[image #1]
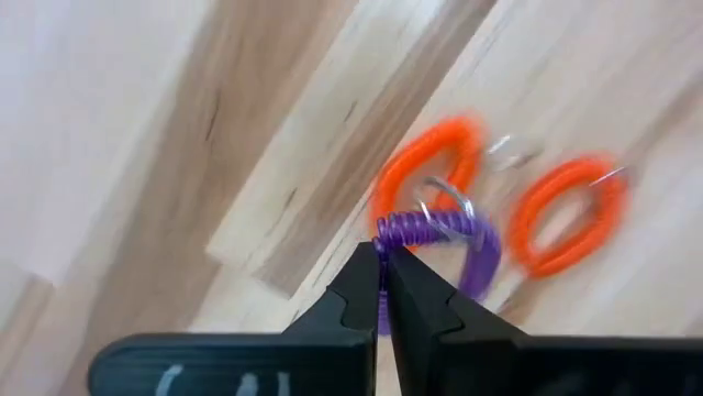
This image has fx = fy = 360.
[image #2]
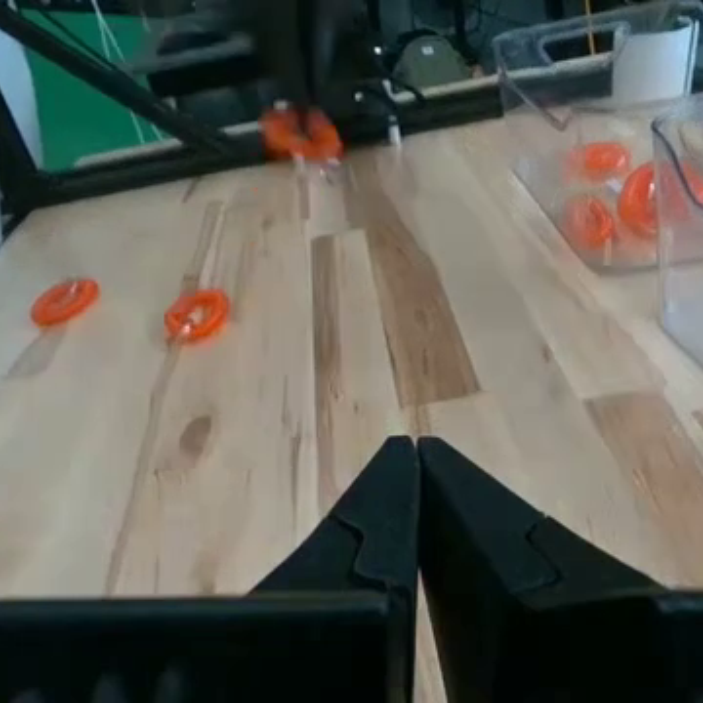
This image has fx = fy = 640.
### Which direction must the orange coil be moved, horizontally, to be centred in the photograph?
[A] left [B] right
[A]

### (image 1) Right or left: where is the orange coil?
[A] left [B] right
[B]

